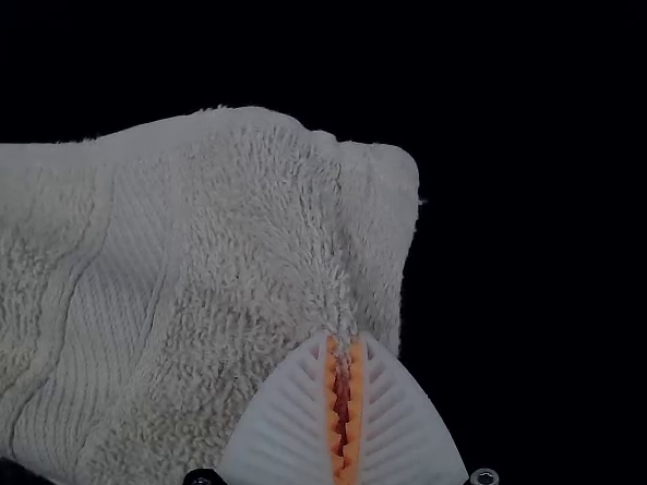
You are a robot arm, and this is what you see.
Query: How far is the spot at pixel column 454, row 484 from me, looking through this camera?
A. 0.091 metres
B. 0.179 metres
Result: A. 0.091 metres
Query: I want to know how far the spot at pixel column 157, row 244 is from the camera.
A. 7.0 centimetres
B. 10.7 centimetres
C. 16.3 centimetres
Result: C. 16.3 centimetres
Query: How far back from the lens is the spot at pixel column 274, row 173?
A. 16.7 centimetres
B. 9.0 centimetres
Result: A. 16.7 centimetres
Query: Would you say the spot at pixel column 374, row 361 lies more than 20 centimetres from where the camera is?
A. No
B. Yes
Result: A. No
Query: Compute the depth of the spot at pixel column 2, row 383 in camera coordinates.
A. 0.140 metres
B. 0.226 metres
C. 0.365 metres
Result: A. 0.140 metres
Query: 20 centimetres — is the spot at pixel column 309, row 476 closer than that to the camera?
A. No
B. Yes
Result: B. Yes
